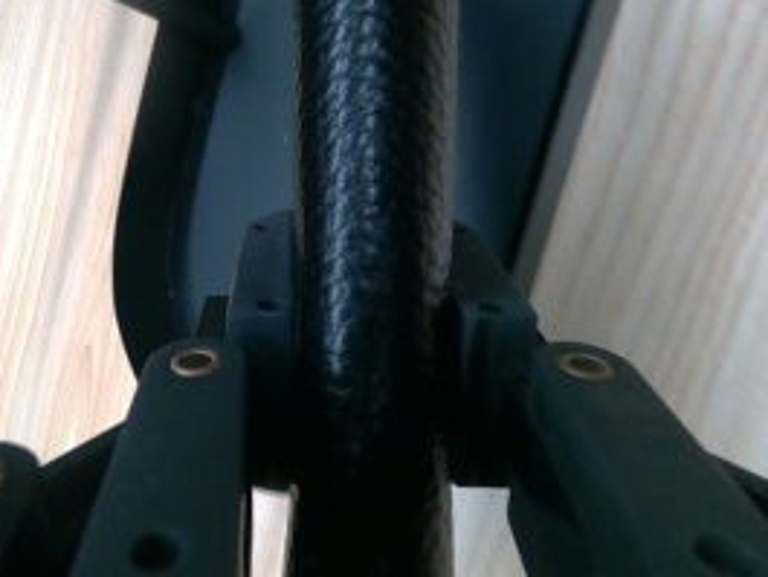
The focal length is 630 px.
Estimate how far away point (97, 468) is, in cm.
6.9
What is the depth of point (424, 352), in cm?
8.0
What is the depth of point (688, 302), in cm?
16.2
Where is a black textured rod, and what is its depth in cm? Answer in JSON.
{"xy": [375, 100], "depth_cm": 8.1}
